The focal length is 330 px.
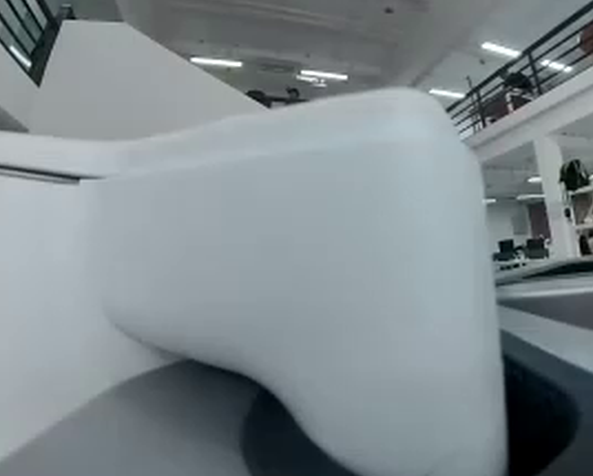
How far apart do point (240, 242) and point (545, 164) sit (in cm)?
416.6

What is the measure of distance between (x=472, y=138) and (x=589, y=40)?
2197mm

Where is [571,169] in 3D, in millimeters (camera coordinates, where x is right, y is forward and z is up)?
(2952, 2752, 627)

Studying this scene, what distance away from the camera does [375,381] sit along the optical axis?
75 mm

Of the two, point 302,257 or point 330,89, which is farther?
point 330,89

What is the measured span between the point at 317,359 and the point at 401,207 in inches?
1.63

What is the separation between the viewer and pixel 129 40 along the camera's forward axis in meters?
3.197

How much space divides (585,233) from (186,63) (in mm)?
4869

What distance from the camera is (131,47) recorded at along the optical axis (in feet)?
10.486

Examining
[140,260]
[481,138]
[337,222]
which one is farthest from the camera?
[481,138]

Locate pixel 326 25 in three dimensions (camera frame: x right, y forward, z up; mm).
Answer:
(305, 5343, 3780)

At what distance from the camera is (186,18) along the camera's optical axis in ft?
18.031

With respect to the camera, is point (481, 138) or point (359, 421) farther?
point (481, 138)

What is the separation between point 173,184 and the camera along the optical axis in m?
0.086

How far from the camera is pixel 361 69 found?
6.552 metres

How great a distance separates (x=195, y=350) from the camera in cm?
9.8

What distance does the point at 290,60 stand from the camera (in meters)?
6.261

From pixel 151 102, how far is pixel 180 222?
11.927 ft

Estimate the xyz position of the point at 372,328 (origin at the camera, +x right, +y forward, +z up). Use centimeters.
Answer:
(1.5, 7.2, -2.0)

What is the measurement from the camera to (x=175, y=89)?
326.0 centimetres

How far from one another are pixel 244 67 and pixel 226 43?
2.066 feet

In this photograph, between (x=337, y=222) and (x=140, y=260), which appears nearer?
(x=337, y=222)

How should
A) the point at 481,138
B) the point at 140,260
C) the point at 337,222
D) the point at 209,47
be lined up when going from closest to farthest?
the point at 337,222
the point at 140,260
the point at 481,138
the point at 209,47
